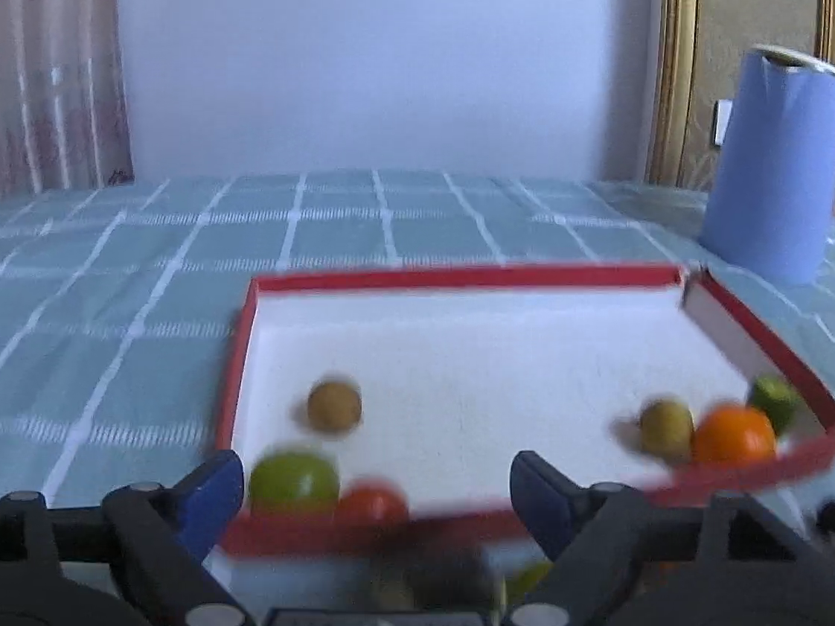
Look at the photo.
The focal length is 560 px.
distance from camera to the red tray at (238, 376) (inches)? Roughly is fine. Leave out the unit.
10
The brown fruit at (335, 406) — how wide is it in reality (inches)? Roughly is fine. Leave out the unit.
1
Depth reading at the brown fruit at (335, 406) (inches)? Roughly is fine. Leave out the unit.
10
